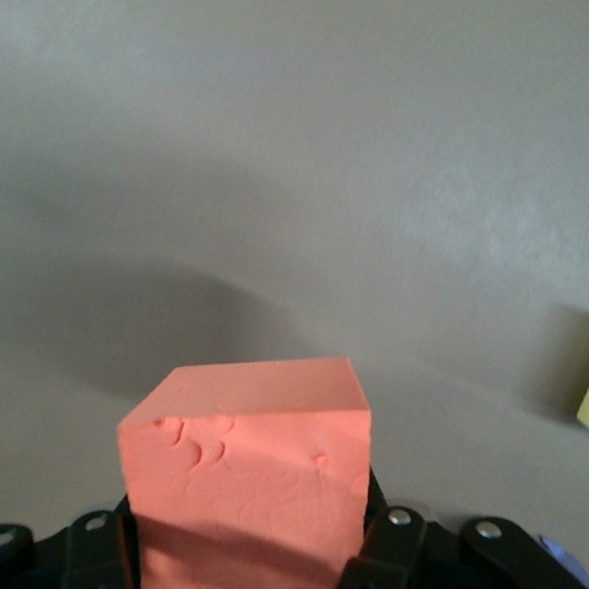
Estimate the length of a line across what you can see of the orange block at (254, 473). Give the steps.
Physical size ≈ 5.9 cm
Edges: (124, 473), (367, 473)
Apparent size = 367 - 124 = 243 px
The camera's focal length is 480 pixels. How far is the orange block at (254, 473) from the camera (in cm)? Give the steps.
Distance = focal length × physical size / apparent size = 480 × 5.9 / 243 = 11.7 cm
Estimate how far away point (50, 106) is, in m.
0.232
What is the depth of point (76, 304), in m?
0.252
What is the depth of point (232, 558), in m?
0.120
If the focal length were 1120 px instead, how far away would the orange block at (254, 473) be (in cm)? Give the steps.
Distance = focal length × physical size / apparent size = 1120 × 5.9 / 243 = 27.2 cm
